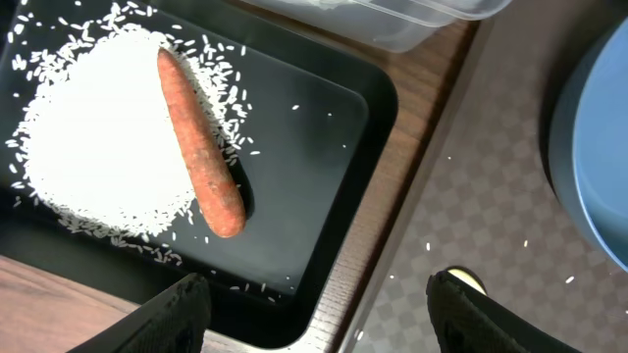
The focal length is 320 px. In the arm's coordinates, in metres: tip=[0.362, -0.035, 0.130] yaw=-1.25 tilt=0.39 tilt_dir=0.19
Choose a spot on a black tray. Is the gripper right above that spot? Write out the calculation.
Black tray: pixel (304, 180)
Going straight down, the gripper lands at: (304, 211)
Offset right in the picture ≈ 0.000 m
Offset up in the picture ≈ 0.022 m
Picture right, in the arm's axes = (cos(yaw), sin(yaw)) = (cos(-1.25), sin(-1.25)) = (0.315, -0.949)
Picture up, in the arm's axes = (-sin(yaw), cos(yaw)) = (0.949, 0.315)
Move = offset right × picture right + offset up × picture up = 0.000 × (0.315, -0.949) + 0.022 × (0.949, 0.315) = (0.021, 0.007) m
New position = tip + move = (0.362, -0.035) + (0.021, 0.007) = (0.383, -0.028) m
Distance to move = √(0.021² + 0.007²) = 0.022 m
Lined up (within 0.02 m)? 0.022 ≥ 0.02, so no
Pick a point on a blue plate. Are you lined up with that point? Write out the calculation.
Blue plate: pixel (590, 123)
Going straight down, the gripper lands at: (304, 211)
Offset right in the picture ≈ 0.205 m
Offset up in the picture ≈ 0.067 m
Picture right, in the arm's axes = (cos(yaw), sin(yaw)) = (cos(-1.25), sin(-1.25)) = (0.315, -0.949)
Picture up, in the arm's axes = (-sin(yaw), cos(yaw)) = (0.949, 0.315)
Move = offset right × picture right + offset up × picture up = 0.205 × (0.315, -0.949) + 0.067 × (0.949, 0.315) = (0.128, -0.173) m
New position = tip + move = (0.362, -0.035) + (0.128, -0.173) = (0.490, -0.208) m
Distance to move = √(0.128² + (-0.173)²) = 0.215 m
Lined up (within 0.02 m)? 0.215 ≥ 0.02, so no
